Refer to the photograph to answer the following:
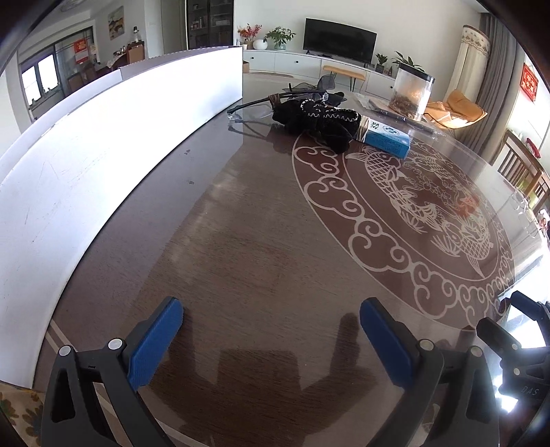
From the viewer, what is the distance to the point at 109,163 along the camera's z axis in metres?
0.128

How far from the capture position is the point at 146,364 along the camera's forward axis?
0.064 meters

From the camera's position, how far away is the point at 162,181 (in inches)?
6.93

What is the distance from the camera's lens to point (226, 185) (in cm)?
17.4

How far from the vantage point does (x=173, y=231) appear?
0.475ft

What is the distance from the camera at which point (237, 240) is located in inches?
5.62

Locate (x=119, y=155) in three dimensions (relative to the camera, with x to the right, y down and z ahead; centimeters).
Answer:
(-12.5, -7.2, 13.5)

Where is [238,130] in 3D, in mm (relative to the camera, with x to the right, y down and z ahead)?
(-37, -134, 232)

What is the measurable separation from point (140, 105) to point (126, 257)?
12.9 centimetres

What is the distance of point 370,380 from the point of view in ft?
0.303

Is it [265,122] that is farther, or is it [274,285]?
[265,122]

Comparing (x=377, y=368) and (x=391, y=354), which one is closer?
(x=391, y=354)

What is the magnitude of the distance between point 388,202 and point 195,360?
19.7cm

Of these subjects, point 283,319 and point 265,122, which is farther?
point 265,122

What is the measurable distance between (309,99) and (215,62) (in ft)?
0.435

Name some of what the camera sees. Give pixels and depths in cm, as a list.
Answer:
- worktop (240, 241): 14.2 cm

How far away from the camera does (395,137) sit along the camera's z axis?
210 millimetres

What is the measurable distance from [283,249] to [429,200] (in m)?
0.179
